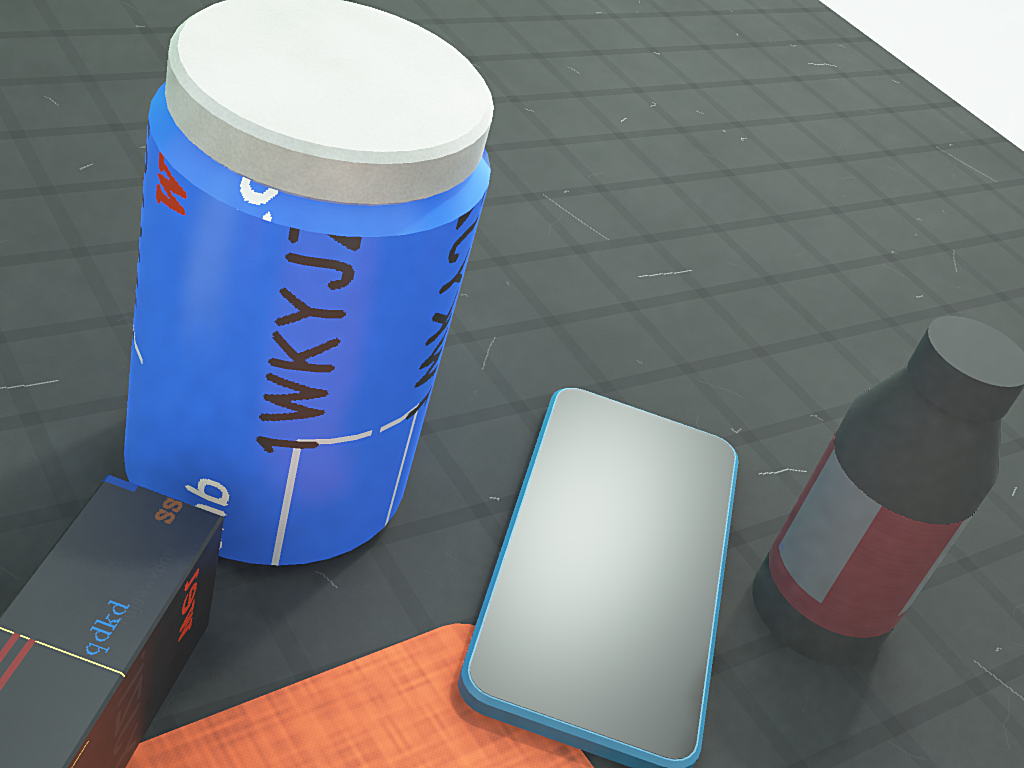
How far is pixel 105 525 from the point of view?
1.030 ft

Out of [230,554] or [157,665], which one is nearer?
[157,665]

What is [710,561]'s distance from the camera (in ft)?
1.353

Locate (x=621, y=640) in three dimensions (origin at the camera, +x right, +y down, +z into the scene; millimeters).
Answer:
(33, 76, 378)

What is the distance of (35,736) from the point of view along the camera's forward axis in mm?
268

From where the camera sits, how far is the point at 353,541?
1.244 ft

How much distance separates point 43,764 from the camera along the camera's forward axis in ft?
0.864

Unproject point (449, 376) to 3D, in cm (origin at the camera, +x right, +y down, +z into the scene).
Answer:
(-2.3, -0.3, 46.4)

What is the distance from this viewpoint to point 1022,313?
1.977ft

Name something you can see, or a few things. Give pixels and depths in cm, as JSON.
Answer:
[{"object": "phone", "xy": [608, 586], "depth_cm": 39.3}]

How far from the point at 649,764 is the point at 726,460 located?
0.440ft

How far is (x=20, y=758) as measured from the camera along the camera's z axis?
263 mm

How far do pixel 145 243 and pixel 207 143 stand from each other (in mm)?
46

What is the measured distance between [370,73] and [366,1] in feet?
1.275

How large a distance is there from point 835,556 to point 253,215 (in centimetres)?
19.9

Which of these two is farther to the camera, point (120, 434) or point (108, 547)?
point (120, 434)

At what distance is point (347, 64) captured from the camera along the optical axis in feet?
1.042

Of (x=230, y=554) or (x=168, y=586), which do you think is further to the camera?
(x=230, y=554)
